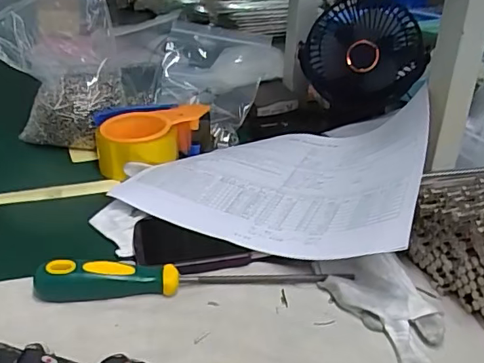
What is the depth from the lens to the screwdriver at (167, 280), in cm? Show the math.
Opposite edges: (33, 280), (323, 280)
Real size across the view: about 23.1 cm
Size in the image = 323 - 33 = 290 px
Focal length: about 500 px
Distance from the camera = focal length * real size / size in the image = 500 * 23.1 / 290 = 39.8 cm
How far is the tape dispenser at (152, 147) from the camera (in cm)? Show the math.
Opposite edges: (95, 130), (209, 111)
Real size across the view: about 13.7 cm
Size in the image = sqrt((209 - 95)^2 + (130 - 111)^2) = 116 px
Distance from the camera = focal length * real size / size in the image = 500 * 13.7 / 116 = 59.1 cm
